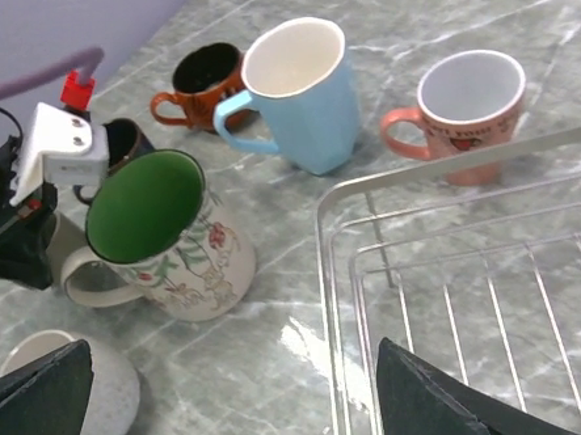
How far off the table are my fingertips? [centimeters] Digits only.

24.5

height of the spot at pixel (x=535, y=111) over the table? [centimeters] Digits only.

0.0

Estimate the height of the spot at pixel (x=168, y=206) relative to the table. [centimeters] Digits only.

6.6

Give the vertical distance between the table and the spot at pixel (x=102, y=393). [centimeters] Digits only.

6.4

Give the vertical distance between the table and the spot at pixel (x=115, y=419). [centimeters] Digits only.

4.1

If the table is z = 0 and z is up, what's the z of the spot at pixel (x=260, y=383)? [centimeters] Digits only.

0.0

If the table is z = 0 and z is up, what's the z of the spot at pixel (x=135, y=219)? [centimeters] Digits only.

7.0

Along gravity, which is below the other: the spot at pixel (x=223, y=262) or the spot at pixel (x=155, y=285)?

spot at pixel (x=223, y=262)

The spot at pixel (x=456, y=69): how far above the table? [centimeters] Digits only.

8.1

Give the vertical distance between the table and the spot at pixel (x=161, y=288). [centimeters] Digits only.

7.2

